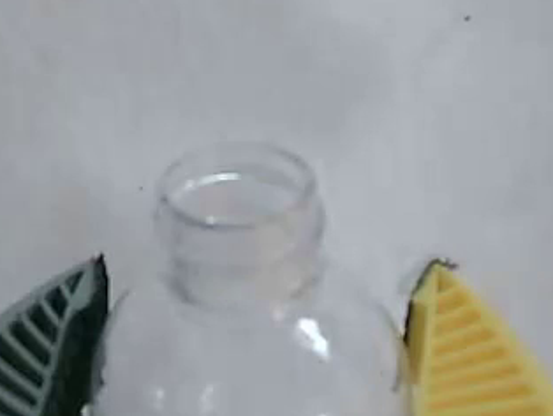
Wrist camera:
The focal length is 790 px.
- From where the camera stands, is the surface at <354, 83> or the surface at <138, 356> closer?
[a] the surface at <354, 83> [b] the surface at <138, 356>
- [b]
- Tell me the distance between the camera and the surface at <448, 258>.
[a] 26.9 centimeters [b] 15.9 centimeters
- [b]
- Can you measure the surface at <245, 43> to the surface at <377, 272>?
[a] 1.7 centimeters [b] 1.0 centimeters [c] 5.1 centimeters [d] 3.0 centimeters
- [c]
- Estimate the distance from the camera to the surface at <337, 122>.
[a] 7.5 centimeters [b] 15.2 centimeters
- [b]
